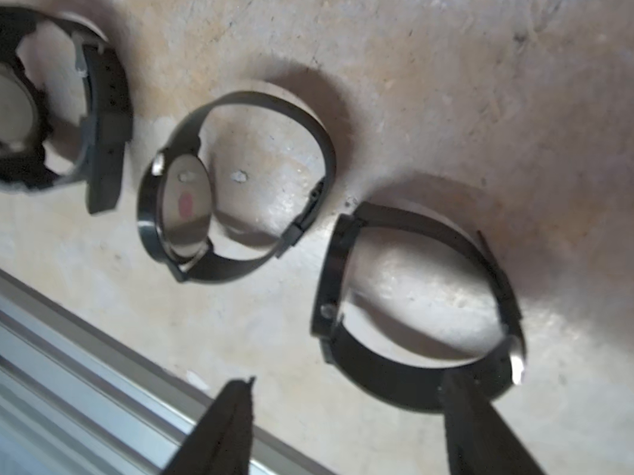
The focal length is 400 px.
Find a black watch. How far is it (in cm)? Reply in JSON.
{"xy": [405, 385], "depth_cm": 14.2}
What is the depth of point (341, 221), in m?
0.131
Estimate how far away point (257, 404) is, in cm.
18.8
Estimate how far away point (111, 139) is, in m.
0.170
